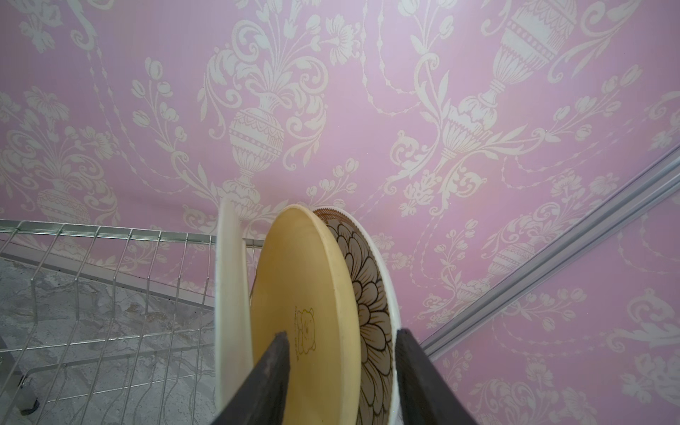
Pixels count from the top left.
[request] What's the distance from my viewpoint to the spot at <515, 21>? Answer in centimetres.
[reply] 29 centimetres.
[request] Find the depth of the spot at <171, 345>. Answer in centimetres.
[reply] 46 centimetres.
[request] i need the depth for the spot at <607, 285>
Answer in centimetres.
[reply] 42 centimetres.
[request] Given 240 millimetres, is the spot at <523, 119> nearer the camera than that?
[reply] No.
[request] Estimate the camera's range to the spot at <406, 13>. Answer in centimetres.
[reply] 29 centimetres.
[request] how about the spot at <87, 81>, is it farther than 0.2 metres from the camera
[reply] Yes.
